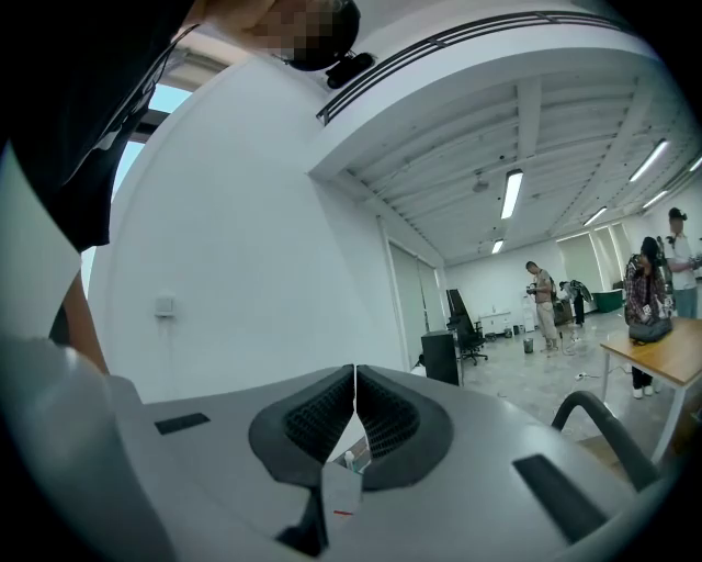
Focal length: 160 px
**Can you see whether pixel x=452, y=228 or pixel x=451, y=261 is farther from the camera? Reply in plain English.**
Looking at pixel x=452, y=228 and pixel x=451, y=261, the one further back is pixel x=451, y=261.

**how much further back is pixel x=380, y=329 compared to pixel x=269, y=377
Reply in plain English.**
From the viewpoint, pixel x=380, y=329 is farther than pixel x=269, y=377 by approximately 86cm.

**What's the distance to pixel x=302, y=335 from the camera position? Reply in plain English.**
In this image, the depth of pixel x=302, y=335 is roughly 93cm.

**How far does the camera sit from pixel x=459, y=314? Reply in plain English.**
The distance between the lens and pixel x=459, y=314 is 433cm.

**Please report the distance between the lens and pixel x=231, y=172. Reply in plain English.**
Pixel x=231, y=172 sits 74cm from the camera.

